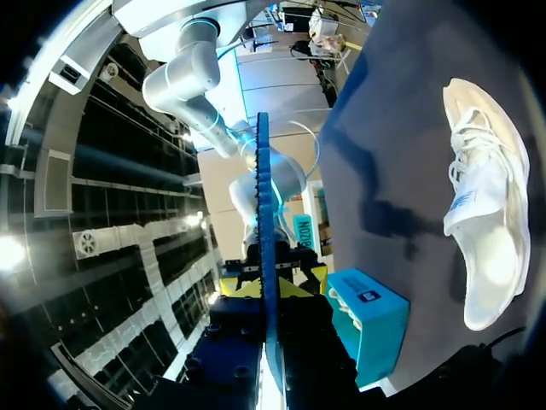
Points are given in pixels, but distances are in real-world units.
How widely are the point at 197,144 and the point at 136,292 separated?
4368 millimetres

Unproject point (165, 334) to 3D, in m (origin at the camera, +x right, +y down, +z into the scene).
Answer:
(-3.338, 3.920, 3.899)

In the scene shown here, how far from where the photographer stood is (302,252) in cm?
24.8

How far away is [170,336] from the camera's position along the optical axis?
4070mm

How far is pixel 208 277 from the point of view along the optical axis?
6.974 m

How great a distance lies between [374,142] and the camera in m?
0.399

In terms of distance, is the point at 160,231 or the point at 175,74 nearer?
the point at 175,74

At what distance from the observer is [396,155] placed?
1.056 feet

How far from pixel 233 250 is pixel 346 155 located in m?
2.083

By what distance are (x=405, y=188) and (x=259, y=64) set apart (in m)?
2.747

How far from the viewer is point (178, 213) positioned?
568.2 cm

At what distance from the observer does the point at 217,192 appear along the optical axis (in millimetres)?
2205

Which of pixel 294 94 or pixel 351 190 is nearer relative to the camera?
pixel 351 190

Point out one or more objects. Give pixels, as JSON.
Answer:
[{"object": "insole", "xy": [262, 189]}, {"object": "shoe", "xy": [478, 222]}]

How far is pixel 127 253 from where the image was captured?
3463 millimetres

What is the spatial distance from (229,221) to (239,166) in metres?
0.718

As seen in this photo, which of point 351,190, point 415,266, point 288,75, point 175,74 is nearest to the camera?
point 175,74

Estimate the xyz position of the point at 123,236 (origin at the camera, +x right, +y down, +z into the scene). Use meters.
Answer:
(-3.776, 0.683, 3.413)
